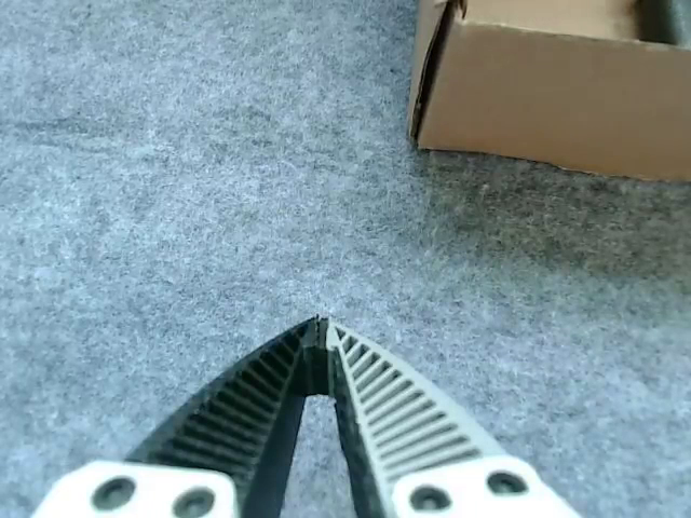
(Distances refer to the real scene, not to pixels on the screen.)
**What is the direct line distance between point (502, 403) and point (215, 52)?**
15.3 cm

**Okay, point (235, 407) versus point (46, 37): which one's closer to the camera?**
point (235, 407)

**More than 7 cm between the camera and point (512, 350)? True or false?**
true

**Estimate how far point (240, 399) lies from point (46, 37) in the physical scene.**
16.4 cm

**Estimate how far from the lens point (240, 399) is.**
9.7 cm

**Which one's further back, point (502, 403) or point (637, 52)?**
point (502, 403)

**Give the depth of point (215, 52) relative to the camera.**
17.6 cm

**Please compute the straight-line distance between point (637, 52) and point (235, 407).**
11.1 cm

